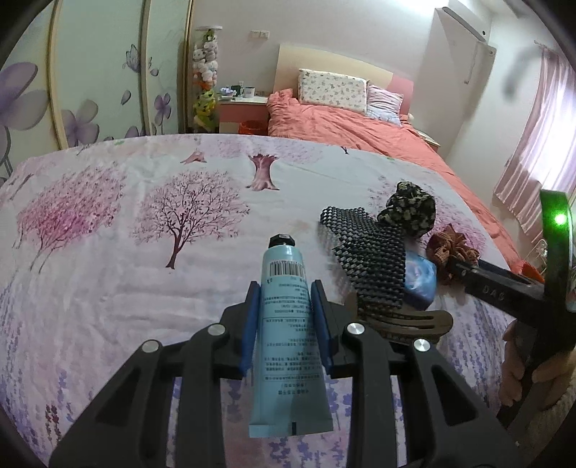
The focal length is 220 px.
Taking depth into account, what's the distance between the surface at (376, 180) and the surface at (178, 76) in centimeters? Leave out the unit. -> 204.0
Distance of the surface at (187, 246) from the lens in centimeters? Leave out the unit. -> 18.1
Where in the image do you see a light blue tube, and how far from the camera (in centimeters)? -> (286, 324), 9.2 cm
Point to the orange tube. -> not in the image
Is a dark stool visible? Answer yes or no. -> no
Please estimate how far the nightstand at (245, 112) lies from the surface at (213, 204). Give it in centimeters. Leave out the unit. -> 174.0
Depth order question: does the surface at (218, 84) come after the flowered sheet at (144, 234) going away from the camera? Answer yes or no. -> yes
